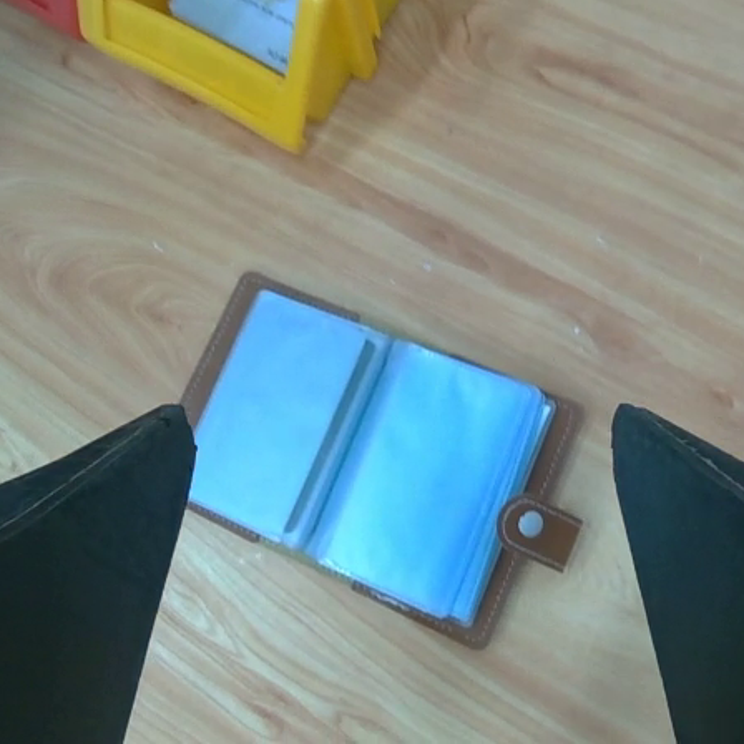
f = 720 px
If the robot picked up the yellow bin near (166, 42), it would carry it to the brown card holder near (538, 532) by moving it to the right in the frame.
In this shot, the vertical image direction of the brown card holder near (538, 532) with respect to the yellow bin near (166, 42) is down.
